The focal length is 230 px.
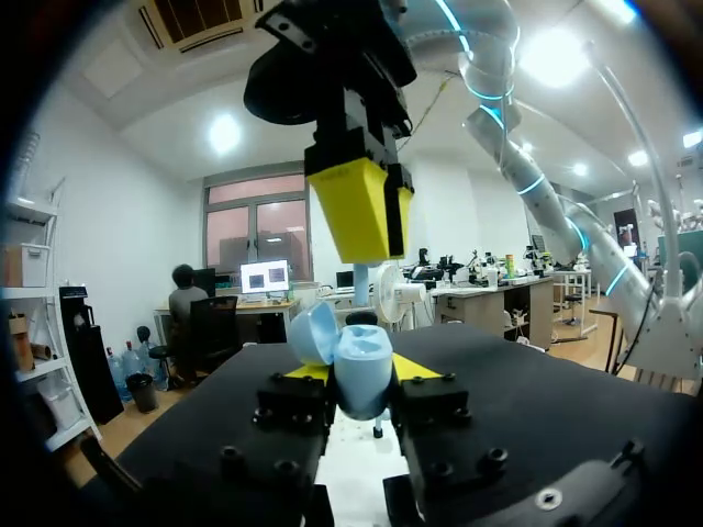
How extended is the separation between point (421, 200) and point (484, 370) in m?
2.751

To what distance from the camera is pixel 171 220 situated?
2.249 m

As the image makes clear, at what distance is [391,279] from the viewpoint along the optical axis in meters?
1.302

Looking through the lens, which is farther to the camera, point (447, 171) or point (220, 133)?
point (447, 171)

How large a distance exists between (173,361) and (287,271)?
1511 mm

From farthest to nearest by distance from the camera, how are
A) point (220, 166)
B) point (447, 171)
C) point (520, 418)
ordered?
point (447, 171) → point (220, 166) → point (520, 418)

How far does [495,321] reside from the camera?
1441 millimetres

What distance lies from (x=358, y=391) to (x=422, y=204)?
9.724 feet

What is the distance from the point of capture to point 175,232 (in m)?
2.322

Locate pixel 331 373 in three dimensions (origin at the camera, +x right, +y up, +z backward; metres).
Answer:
(-0.013, -0.046, -0.094)

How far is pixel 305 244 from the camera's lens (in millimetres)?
2878

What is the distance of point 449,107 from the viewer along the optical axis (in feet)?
5.877

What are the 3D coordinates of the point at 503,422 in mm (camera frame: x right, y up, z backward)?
(165, -179, -186)

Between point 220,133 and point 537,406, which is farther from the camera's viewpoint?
point 220,133

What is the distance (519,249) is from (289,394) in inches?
153.15

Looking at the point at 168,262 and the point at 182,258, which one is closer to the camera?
the point at 168,262

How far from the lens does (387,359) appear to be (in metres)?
0.090

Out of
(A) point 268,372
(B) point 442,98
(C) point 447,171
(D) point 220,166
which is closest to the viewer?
(A) point 268,372

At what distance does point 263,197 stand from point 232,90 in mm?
1692

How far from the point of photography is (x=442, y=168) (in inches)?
112.81

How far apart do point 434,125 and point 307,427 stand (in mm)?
2779

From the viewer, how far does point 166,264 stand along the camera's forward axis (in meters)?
2.103

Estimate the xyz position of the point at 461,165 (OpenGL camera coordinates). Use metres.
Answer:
(1.455, 1.504, -2.903)
